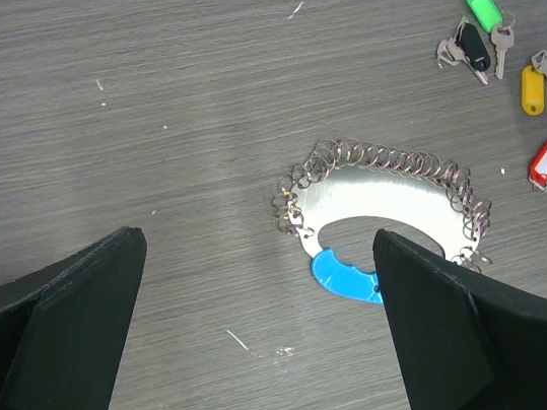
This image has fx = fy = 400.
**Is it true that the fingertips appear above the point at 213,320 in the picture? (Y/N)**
Y.

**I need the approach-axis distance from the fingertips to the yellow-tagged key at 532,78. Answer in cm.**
I'd say 23 centimetres.

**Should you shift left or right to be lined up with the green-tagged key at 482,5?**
From what I can see, right.

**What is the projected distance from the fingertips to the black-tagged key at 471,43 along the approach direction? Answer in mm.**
Close to 254 millimetres.

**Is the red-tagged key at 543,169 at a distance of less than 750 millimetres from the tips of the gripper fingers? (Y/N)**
Y.

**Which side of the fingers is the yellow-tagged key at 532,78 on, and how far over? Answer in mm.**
About 254 millimetres right.

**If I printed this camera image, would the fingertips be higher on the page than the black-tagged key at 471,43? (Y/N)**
N.

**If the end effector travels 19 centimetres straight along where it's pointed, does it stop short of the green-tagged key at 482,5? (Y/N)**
Y.

